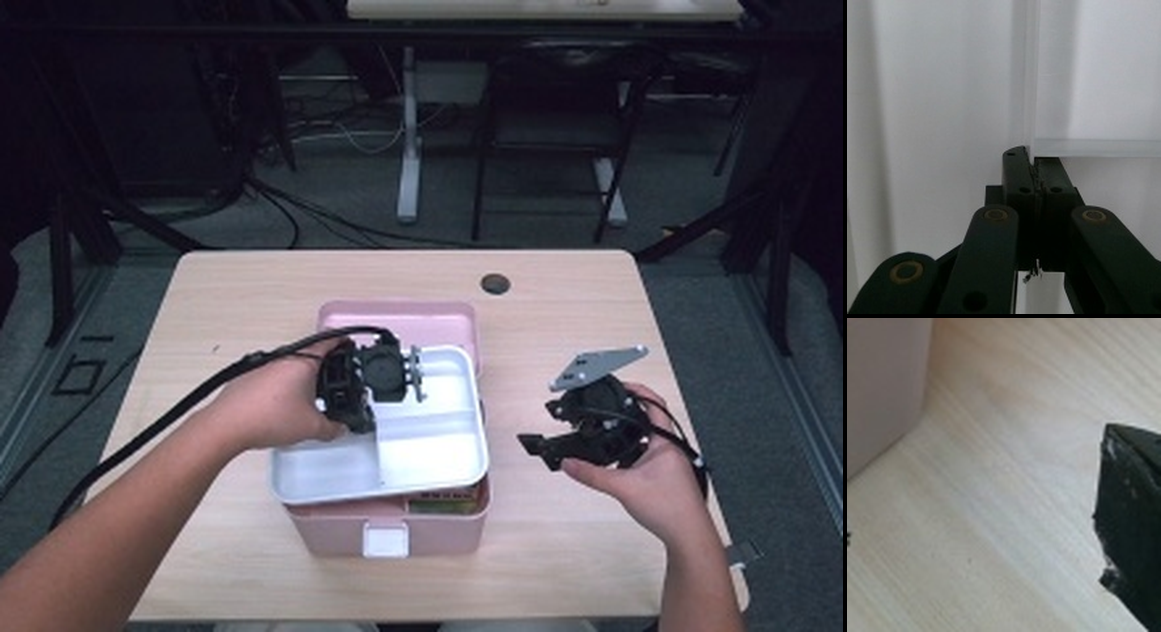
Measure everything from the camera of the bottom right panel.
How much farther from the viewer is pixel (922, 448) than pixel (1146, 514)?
16.5 cm.
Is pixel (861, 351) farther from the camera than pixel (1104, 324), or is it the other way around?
Pixel (1104, 324).
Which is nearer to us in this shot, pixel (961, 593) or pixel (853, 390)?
Pixel (853, 390).
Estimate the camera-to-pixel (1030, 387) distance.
27.5 cm.
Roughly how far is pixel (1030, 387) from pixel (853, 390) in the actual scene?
12.0 cm.
